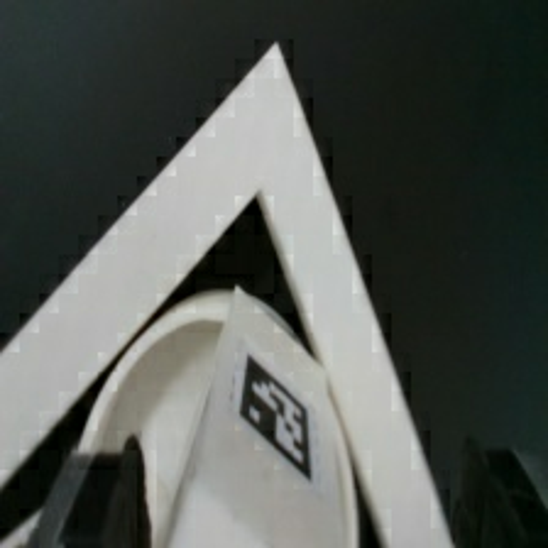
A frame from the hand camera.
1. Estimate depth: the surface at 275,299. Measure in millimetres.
160 millimetres
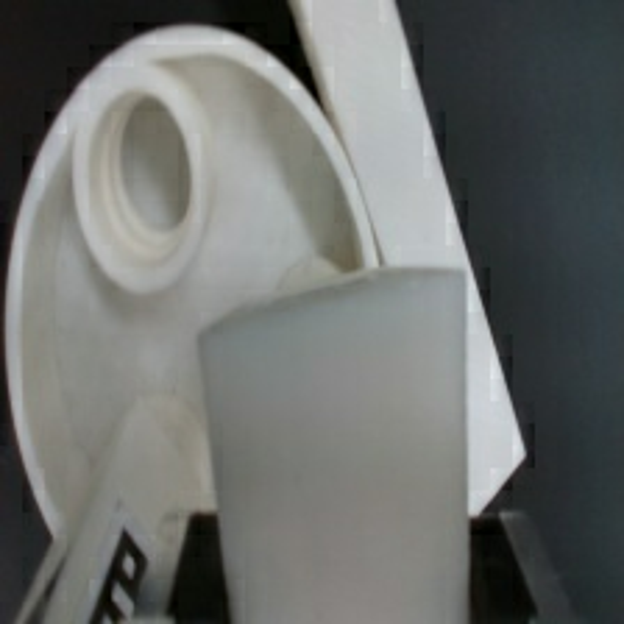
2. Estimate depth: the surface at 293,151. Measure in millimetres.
131 millimetres
